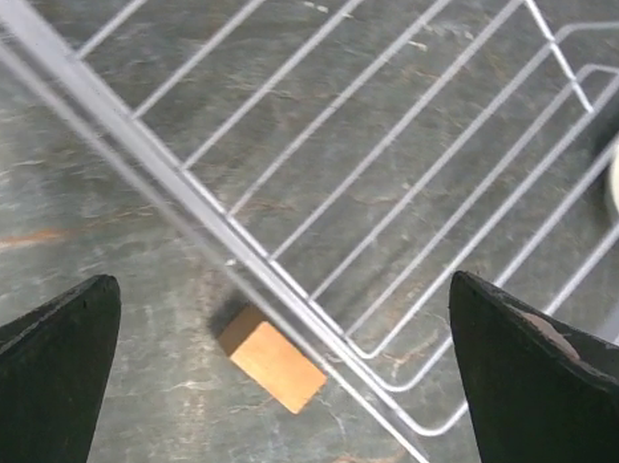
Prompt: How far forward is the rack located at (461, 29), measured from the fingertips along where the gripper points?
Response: 19.6 centimeters

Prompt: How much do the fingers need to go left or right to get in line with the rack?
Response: right 9.7 centimeters

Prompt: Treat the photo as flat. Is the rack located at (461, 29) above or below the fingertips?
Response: above

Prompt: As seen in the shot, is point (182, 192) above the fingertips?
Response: yes

